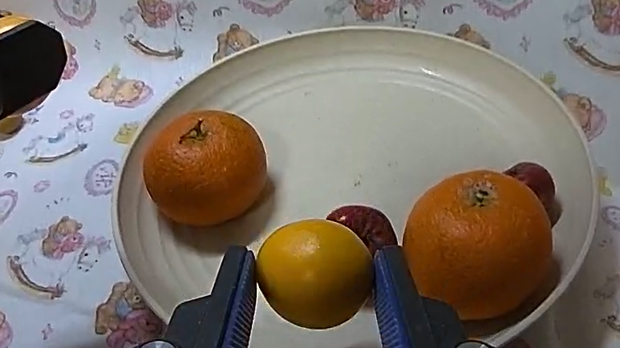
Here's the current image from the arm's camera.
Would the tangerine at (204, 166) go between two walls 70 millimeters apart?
yes
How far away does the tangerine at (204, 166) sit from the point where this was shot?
17.9 centimeters
